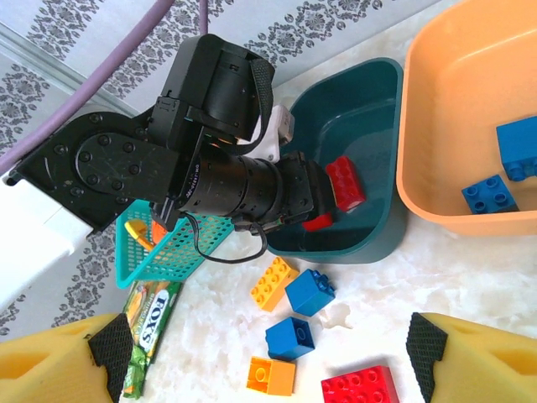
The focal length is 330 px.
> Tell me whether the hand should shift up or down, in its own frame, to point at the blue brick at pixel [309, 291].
down
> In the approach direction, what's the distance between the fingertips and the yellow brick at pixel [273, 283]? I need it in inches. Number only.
10.1
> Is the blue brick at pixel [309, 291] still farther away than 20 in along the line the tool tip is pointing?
No
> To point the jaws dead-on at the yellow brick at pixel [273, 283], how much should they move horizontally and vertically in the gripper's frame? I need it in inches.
right by 0.2, then down by 7.5
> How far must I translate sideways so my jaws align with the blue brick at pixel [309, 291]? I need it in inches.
right by 1.7
